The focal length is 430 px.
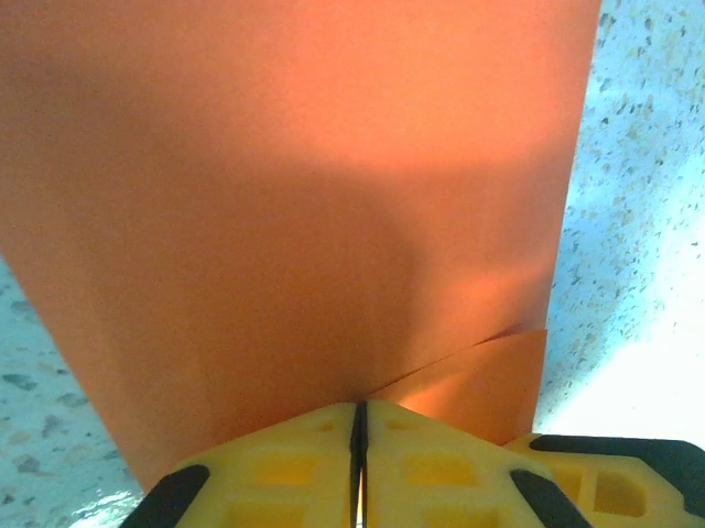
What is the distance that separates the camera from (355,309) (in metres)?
0.079

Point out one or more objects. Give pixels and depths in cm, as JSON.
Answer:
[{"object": "paper", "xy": [286, 198], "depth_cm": 6.4}]

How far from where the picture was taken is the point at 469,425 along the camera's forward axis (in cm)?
11.4

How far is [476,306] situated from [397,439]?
0.039 m

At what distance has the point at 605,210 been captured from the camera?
4.34 inches

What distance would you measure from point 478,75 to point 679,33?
0.061 meters

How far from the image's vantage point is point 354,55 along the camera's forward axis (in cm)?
6.1

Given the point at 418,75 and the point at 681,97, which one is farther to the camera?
the point at 681,97

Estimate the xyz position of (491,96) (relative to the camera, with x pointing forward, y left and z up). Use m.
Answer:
(0.076, -0.025, 0.030)

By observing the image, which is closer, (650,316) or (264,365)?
(264,365)

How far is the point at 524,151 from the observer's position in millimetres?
85

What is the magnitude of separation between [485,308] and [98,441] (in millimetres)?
79

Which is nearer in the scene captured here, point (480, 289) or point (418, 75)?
point (418, 75)

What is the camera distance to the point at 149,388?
65 millimetres

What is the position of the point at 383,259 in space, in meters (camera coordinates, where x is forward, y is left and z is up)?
(0.078, -0.006, 0.001)

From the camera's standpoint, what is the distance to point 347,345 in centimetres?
8.2

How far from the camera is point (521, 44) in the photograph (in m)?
0.075

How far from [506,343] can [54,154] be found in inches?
3.98
